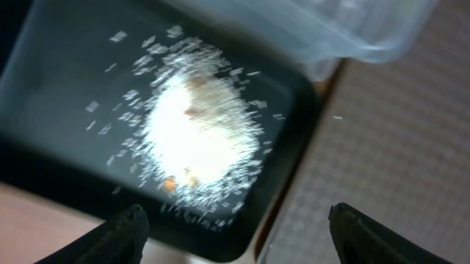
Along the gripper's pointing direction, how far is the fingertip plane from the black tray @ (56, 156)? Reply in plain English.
0.117 m along the approach axis.
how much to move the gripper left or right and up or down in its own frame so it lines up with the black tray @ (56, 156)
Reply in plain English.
Go 0.169 m left and 0.045 m down.
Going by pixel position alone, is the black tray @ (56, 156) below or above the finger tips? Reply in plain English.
In the 2D image, the black tray @ (56, 156) is above the finger tips.
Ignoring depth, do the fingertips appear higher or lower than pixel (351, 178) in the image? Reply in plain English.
The fingertips are lower in the image.
